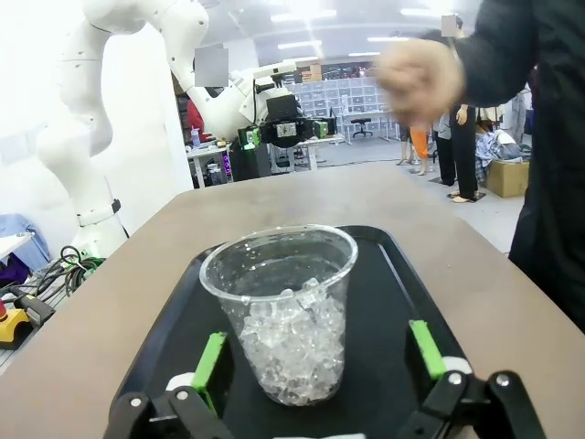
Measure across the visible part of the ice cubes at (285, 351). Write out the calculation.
Actual size ≈ 6.1 cm
Endpoints: (253, 365), (344, 327)
Apparent size = √((344 - 253)² + (365 - 327)²) = 99 px
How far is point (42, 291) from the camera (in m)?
0.613
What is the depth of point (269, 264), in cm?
22.6
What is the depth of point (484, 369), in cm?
20.1
